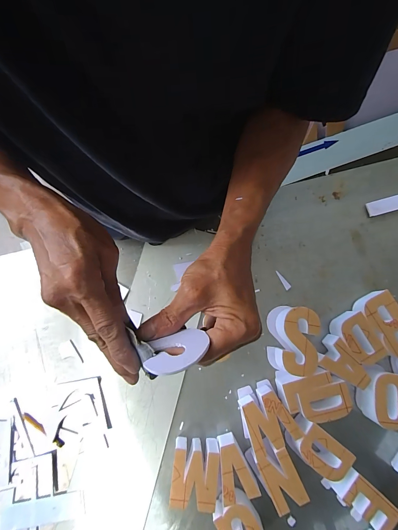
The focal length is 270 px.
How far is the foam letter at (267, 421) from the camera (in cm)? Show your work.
Endpoints: (248, 386), (281, 448)
Real size ≈ 11.8 cm
Apparent size = √((281 − 248)² + (448 − 386)²) = 70 px
Depth = focal length × real size ÷ apparent size = 270 × 11.8 ÷ 70 = 45.5 cm
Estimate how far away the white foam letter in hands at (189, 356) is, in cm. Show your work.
Endpoints: (142, 365), (209, 341)
Real size ≈ 5.7 cm
Apparent size = √((209 − 142)² + (365 − 341)²) = 71 px
Depth = focal length × real size ÷ apparent size = 270 × 5.7 ÷ 71 = 21.7 cm
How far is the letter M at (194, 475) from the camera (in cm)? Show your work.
Endpoints: (208, 438), (199, 512)
Real size ≈ 12.1 cm
Apparent size = √((208 − 199)² + (512 − 438)²) = 75 px
Depth = focal length × real size ÷ apparent size = 270 × 12.1 ÷ 75 = 43.6 cm
